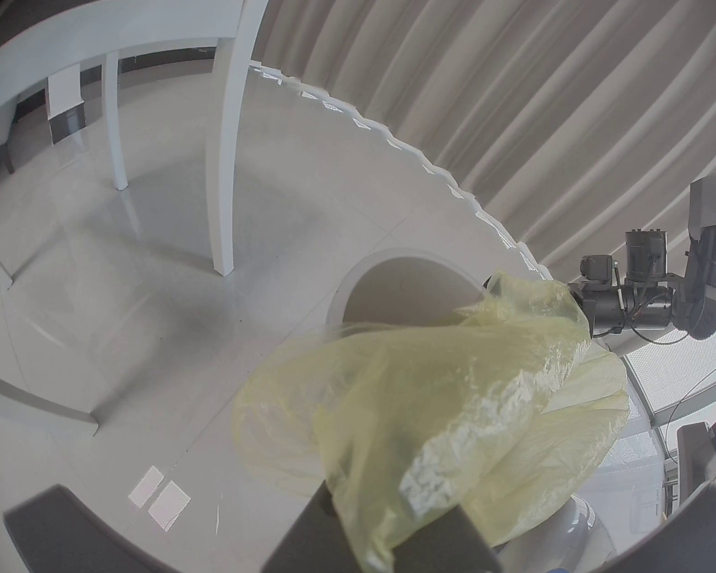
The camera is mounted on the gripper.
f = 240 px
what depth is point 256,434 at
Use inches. 10.4 in.
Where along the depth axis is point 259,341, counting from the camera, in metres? 0.367 m.
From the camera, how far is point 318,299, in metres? 0.458 m.
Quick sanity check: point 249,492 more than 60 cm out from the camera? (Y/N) N.
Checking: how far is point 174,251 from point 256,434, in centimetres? 35.8 cm.
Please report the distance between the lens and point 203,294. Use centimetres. 36.9 cm.
